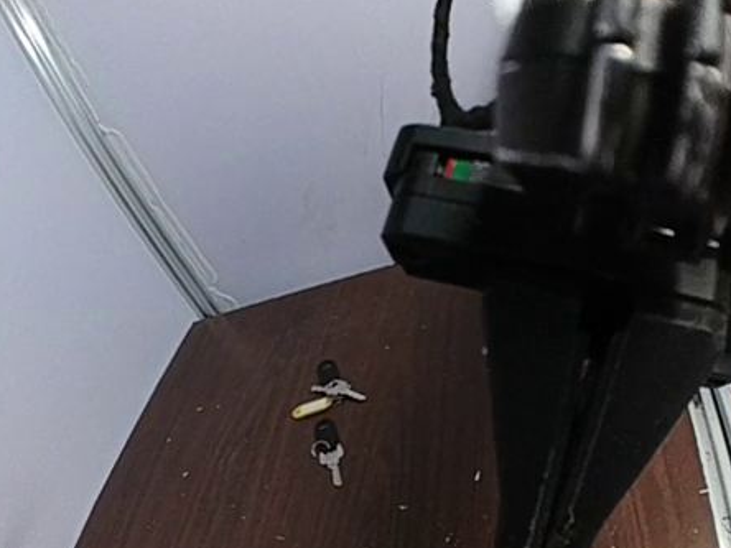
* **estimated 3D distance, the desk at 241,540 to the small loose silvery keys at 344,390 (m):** 0.196
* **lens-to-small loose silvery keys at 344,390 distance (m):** 0.591
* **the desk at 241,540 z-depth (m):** 0.481
